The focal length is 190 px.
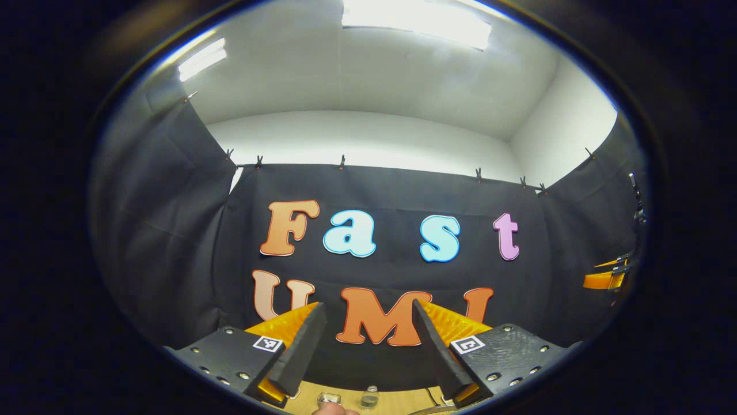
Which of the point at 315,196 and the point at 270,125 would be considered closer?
the point at 315,196

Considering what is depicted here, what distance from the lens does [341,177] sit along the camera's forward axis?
1.951 ft

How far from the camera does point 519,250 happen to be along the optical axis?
1.612ft

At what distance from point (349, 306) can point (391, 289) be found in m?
0.150

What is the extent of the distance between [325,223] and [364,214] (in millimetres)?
123

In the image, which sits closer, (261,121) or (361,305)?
(361,305)

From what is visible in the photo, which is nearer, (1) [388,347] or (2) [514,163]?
(1) [388,347]

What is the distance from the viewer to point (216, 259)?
1.557ft

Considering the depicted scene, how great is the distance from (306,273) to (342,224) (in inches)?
8.45

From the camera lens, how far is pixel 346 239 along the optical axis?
21.53 inches

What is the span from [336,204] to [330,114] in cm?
121.7

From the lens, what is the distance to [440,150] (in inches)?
51.03

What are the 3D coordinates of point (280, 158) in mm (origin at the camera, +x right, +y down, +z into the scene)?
(-641, -434, 1183)

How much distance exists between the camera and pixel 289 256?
1.779ft

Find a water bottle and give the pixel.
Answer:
[368,397]

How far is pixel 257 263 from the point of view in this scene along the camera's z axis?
546 mm

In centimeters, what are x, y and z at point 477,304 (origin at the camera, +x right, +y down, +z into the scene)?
(37.6, 36.6, 47.4)

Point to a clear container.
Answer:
(329,397)

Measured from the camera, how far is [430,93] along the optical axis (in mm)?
1218
